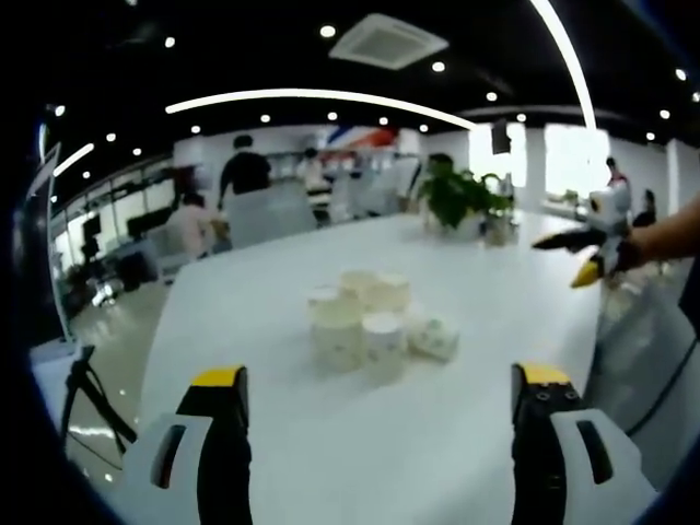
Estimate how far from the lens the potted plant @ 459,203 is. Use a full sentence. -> The potted plant @ 459,203 sits 79 cm from the camera.
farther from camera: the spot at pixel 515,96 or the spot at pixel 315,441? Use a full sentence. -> Measured from the camera, the farther of the spot at pixel 515,96 and the spot at pixel 315,441 is the spot at pixel 515,96.
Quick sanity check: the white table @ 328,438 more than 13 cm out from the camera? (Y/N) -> Y
